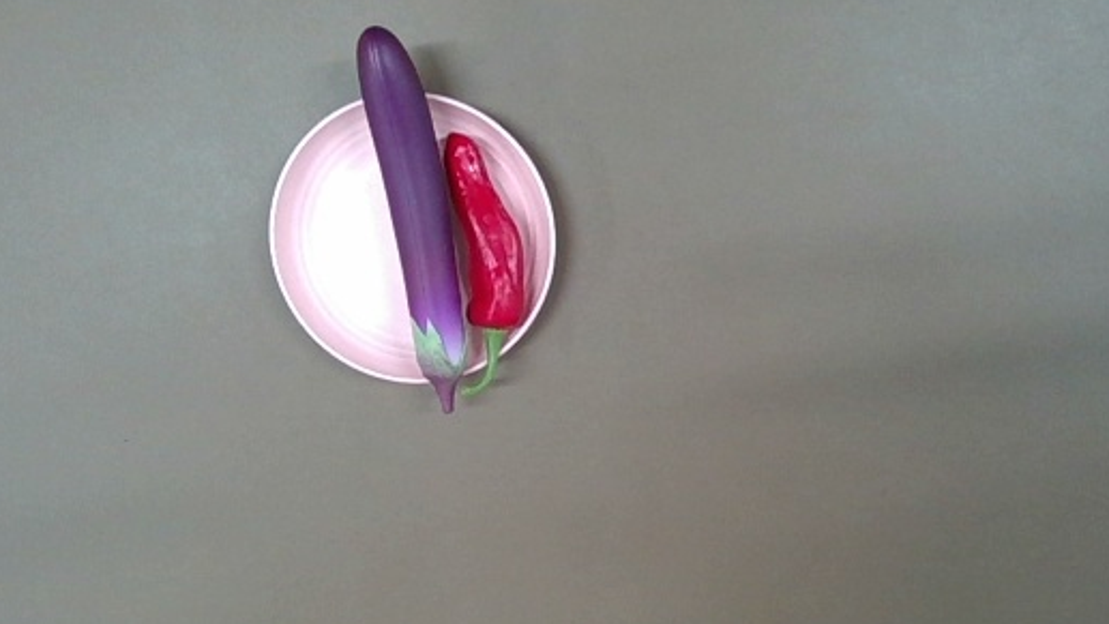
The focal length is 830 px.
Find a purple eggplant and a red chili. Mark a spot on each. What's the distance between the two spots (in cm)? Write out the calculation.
Purple eggplant: at (391, 88), depth ~ 51.3 cm
Red chili: at (496, 303), depth ~ 56.4 cm
Gap in the image plane ~ 14.2 cm
Depth gap = 56.4 - 51.3 = 5.1 cm
Total distance = sqrt(gap in the image plane**2 + depth gap**2) = sqrt(14.2**2 + 5.1**2) = 15.1 cm
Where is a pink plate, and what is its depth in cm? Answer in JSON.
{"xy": [335, 254], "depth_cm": 59.3}
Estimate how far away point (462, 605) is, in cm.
66.0
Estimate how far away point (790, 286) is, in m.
0.60
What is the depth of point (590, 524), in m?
0.64
